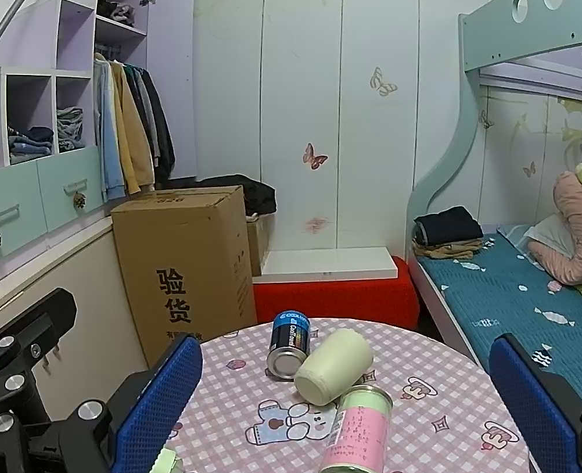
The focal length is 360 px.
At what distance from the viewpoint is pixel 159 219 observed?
114.8 centimetres

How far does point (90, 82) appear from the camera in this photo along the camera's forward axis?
1.156 metres

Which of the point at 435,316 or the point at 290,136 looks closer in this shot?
the point at 435,316

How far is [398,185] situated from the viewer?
69.71 inches

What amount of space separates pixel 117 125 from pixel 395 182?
1338 mm

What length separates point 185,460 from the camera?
37.5 cm

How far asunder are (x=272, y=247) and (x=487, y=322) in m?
1.169

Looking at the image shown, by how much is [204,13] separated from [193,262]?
1.281m

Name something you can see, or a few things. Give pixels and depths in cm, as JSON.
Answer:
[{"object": "cream cup", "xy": [334, 365], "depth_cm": 45.7}, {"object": "tall pink can", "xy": [356, 443], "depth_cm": 32.1}, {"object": "blue can", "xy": [289, 344], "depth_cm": 51.1}, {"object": "small green cup", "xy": [161, 472], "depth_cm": 30.9}, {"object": "pink checked table", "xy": [436, 463], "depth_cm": 33.8}]

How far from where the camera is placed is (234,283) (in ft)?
4.099

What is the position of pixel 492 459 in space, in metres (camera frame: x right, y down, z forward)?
(0.231, 0.272, 0.319)

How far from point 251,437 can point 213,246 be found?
811 millimetres

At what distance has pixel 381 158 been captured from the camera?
173.6cm

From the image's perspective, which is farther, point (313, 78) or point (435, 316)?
point (313, 78)

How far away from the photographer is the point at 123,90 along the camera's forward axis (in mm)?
1274

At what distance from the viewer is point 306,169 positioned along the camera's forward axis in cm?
178.5

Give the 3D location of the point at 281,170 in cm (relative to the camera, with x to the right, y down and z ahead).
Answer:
(-5.2, -33.1, 179.3)
